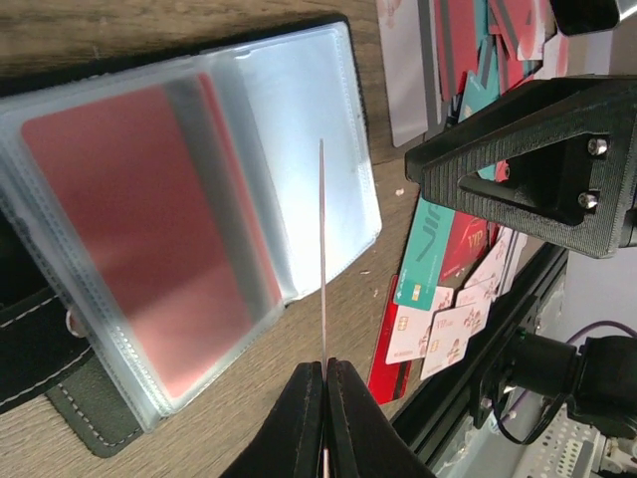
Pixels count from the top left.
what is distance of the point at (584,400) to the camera Around 367 mm.
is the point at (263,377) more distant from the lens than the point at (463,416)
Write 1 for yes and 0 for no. 0
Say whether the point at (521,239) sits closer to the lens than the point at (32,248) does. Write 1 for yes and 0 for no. 0
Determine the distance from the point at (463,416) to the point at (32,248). About 398 mm.
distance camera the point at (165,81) The camera is 105 mm from the point at (165,81).
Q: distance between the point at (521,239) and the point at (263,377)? Approximately 348 mm.
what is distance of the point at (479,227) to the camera The camera is 329 mm from the point at (479,227).
